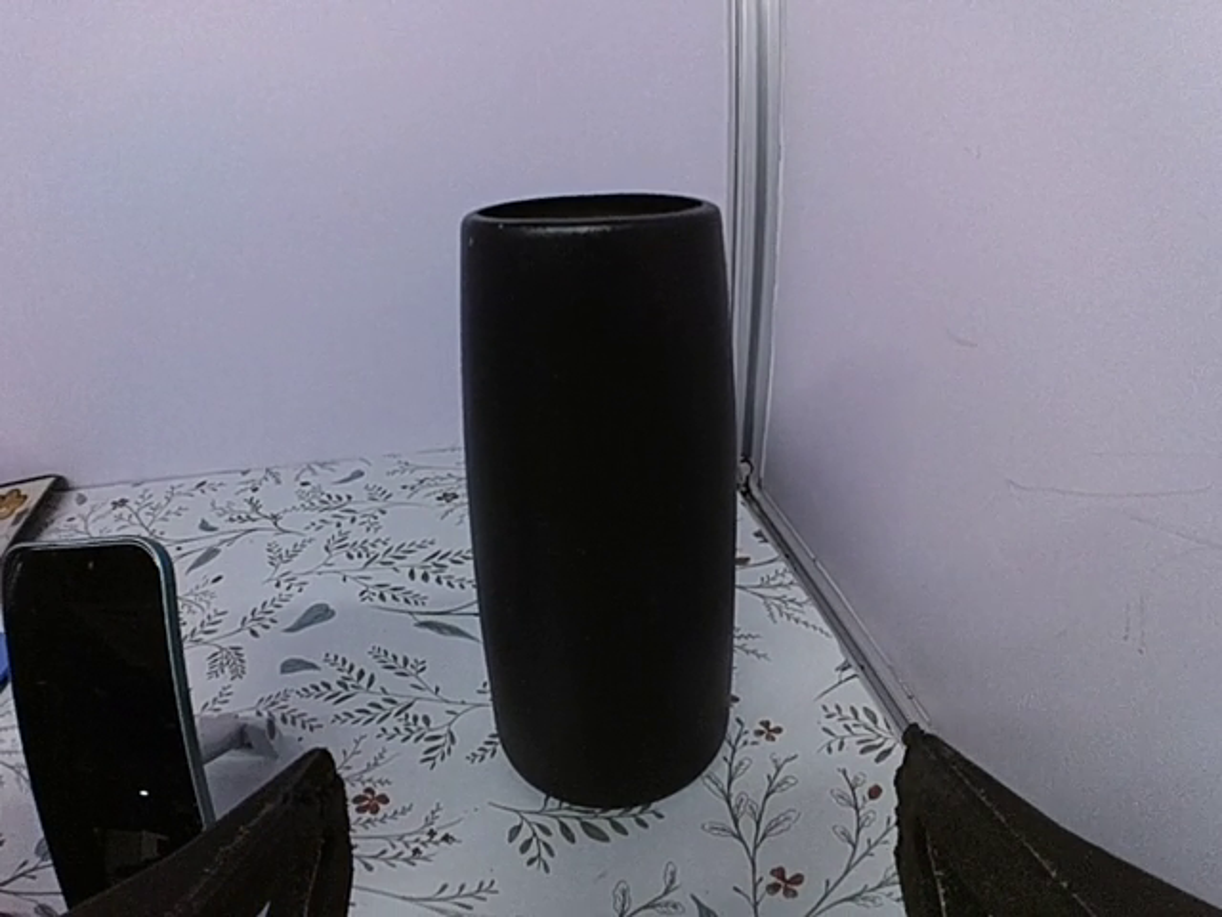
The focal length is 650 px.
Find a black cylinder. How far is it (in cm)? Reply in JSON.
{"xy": [602, 497], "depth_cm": 17.2}
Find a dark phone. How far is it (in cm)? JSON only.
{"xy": [105, 711], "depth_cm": 14.0}
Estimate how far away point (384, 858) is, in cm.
20.6
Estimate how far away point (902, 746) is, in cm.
25.1
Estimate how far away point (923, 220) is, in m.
0.286
